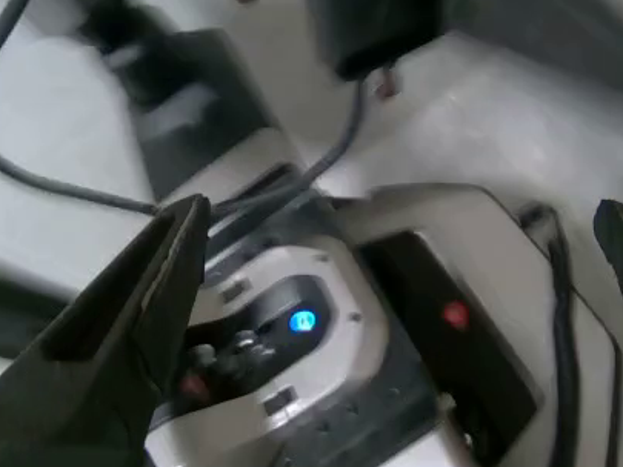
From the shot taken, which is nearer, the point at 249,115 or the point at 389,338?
the point at 389,338

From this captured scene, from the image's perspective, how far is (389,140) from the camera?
1019 millimetres

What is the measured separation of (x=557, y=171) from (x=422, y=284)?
353 mm

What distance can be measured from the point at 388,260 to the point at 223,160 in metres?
0.268

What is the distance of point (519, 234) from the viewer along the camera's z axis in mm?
675

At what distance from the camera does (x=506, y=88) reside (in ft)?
3.025

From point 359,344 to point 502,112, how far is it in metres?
0.665

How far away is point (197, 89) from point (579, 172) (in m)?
0.618

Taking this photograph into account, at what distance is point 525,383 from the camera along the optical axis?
60.6 cm

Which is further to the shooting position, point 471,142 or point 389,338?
point 471,142

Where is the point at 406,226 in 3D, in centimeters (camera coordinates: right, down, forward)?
(14.1, -1.0, 72.1)

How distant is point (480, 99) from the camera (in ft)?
3.104

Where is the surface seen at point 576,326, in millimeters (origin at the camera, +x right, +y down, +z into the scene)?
(337, 119, 605)

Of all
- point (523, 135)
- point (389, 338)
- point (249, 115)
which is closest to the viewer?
point (389, 338)

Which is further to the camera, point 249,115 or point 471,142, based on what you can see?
point 471,142

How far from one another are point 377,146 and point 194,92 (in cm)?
47.6

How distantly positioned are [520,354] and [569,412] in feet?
0.286

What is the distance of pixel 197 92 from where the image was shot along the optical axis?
25.54 inches

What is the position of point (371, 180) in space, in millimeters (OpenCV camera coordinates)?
(126, -108, 1014)

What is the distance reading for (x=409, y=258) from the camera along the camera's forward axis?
2.295 ft

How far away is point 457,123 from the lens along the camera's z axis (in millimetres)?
953

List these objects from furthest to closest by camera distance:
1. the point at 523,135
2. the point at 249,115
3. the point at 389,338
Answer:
the point at 523,135
the point at 249,115
the point at 389,338

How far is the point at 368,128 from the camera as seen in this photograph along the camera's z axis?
3.410 feet
